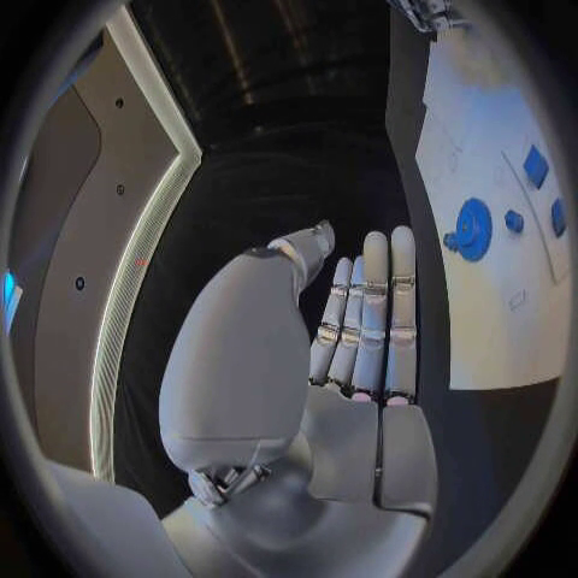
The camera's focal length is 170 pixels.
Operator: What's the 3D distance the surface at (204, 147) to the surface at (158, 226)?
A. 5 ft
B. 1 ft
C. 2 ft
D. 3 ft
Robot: D
